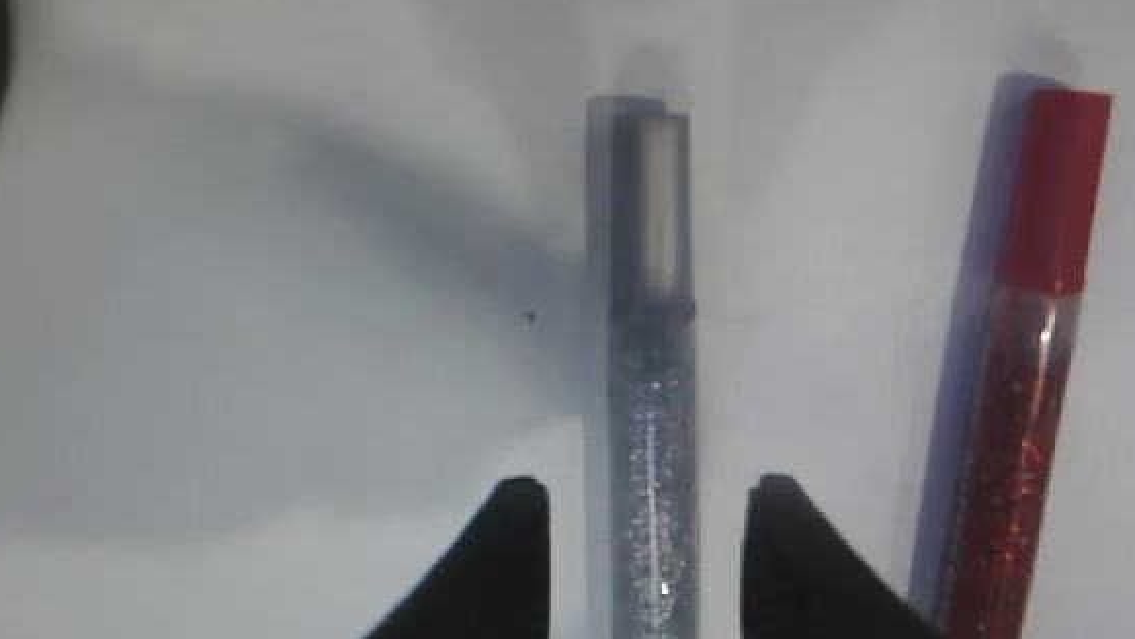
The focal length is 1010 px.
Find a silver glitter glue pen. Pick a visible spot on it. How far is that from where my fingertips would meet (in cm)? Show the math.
Where the fingertips would meet: pixel (648, 547), depth ≈ 12.0 cm
Silver glitter glue pen: pixel (650, 498), depth ≈ 16.5 cm
Forward = object depth - fingertip depth = 16.5 - 12.0 = 4.5 cm
Right of the fingertips ≈ 0.1 cm
Down from the fingertips ≈ 0.4 cm
Straight-line distance = √(forward² + right² + down²) = √(4.5² + 0.1² + 0.4²) = 4.5 cm
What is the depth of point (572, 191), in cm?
16.2
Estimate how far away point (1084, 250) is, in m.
0.164
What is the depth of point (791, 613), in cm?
9.3
